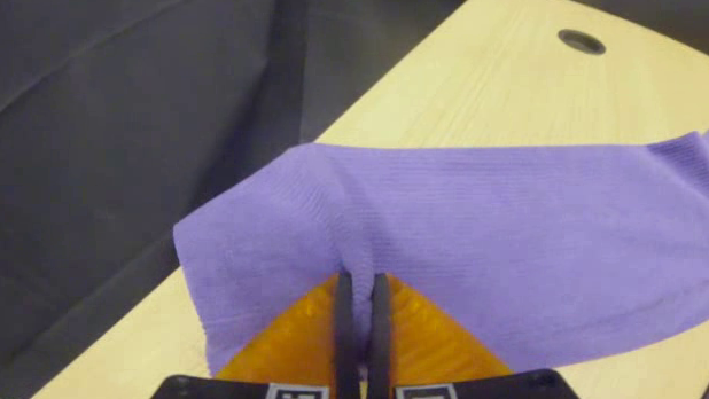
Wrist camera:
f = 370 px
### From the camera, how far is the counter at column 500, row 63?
Roughly 11.3 in.

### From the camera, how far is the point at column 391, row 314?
Roughly 4.8 in.

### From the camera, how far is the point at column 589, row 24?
Roughly 14.2 in.

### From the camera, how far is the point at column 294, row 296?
Roughly 5.8 in.

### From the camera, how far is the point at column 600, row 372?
Roughly 4.9 in.

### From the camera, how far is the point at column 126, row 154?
Roughly 20.8 in.

